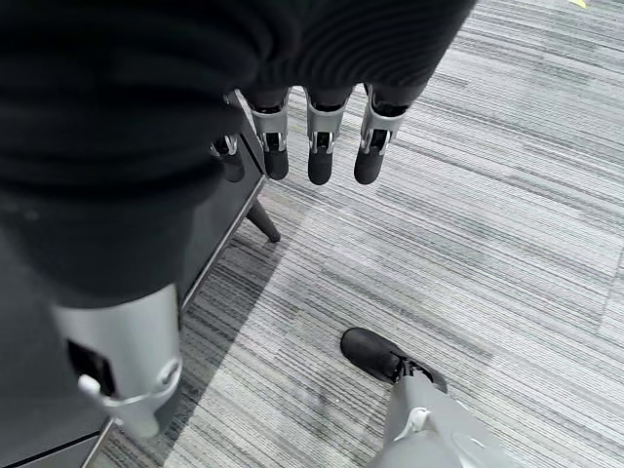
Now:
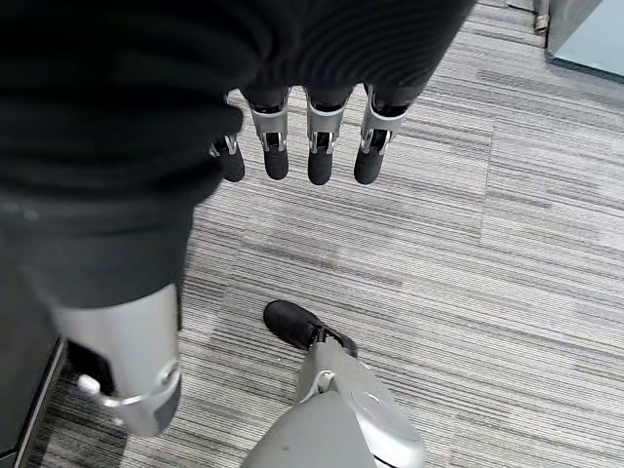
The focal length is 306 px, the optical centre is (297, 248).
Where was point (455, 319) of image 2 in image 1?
[550, 414]
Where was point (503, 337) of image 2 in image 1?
[605, 451]
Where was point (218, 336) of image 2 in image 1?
[281, 358]
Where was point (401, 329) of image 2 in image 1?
[482, 408]
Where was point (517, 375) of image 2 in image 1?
out of view
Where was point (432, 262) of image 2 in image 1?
[534, 341]
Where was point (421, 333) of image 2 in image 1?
[504, 419]
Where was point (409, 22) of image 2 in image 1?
on the gripper
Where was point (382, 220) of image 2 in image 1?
[481, 279]
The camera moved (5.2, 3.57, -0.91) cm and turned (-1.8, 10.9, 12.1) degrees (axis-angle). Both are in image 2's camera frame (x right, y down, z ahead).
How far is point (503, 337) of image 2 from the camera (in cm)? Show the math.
Same point in image 1: (605, 451)
Lens distortion: too large to triangulate
Depth ≈ 56.0 cm
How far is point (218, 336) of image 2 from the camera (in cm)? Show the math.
Same point in image 1: (281, 358)
Lens distortion: small
With the camera's turn undone = (281, 358) rotated by (1.8, -10.9, -12.1) degrees = (245, 357)
Parallax in x = 245 - 218 = 27 px
Pixels from centre = 245 - 297 = -52 px
Depth = (focal length * move right - pixels from centre * move ahead) / parallax = (306 * 5.2 - (-52) * (-0.91)) / 27 = (1591.2 - 47.32) / 27 = 1543.88 / 27 = 57.2 cm
